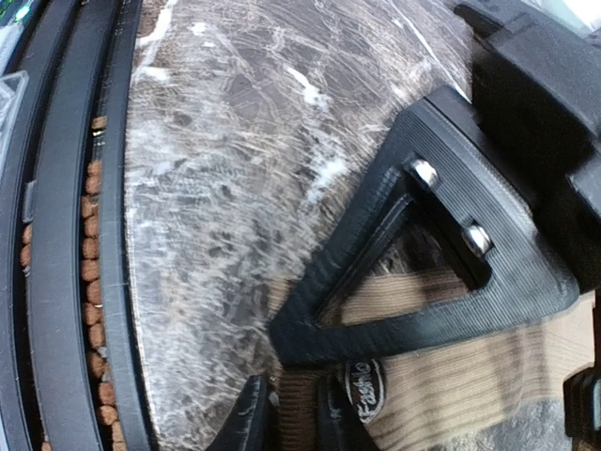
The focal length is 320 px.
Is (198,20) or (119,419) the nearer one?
(119,419)

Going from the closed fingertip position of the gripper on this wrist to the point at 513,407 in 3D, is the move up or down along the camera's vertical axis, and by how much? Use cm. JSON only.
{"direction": "down", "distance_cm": 3.4}

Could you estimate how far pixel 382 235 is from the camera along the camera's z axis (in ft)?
0.295

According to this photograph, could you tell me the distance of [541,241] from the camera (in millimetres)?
52

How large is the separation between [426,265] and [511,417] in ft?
0.300

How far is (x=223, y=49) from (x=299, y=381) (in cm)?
15.3

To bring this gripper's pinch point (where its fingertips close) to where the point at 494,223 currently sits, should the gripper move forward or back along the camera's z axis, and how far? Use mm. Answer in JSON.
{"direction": "back", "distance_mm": 34}

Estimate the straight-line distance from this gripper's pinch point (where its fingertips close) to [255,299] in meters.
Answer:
0.033

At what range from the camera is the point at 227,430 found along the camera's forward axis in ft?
0.207

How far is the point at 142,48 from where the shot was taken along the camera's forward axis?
0.442 feet

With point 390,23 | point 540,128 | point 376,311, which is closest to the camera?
point 540,128

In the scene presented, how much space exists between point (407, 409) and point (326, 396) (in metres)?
0.045

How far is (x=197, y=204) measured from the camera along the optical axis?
114 millimetres

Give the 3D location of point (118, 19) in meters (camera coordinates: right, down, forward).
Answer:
(-0.100, -0.120, 0.141)

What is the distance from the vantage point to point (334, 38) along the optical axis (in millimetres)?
167

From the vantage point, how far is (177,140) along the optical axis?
121 millimetres

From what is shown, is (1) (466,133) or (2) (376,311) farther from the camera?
(2) (376,311)

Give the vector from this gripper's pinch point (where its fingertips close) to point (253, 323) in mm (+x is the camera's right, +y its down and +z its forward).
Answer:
(-13, -19, 10)

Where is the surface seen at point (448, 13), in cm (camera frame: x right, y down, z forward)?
(14.5, -19.7, 22.9)

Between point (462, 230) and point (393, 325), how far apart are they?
1.06 inches

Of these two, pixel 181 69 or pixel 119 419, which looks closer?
pixel 119 419

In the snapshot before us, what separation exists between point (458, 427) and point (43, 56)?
26.6 centimetres

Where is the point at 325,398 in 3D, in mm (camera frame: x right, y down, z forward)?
(9, 46, 77)

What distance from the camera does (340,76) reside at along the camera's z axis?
0.155m

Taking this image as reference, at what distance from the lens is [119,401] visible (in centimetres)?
8.4

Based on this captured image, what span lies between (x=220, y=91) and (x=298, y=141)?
0.141ft

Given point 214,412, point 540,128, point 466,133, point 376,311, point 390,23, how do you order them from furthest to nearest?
point 390,23, point 376,311, point 214,412, point 466,133, point 540,128
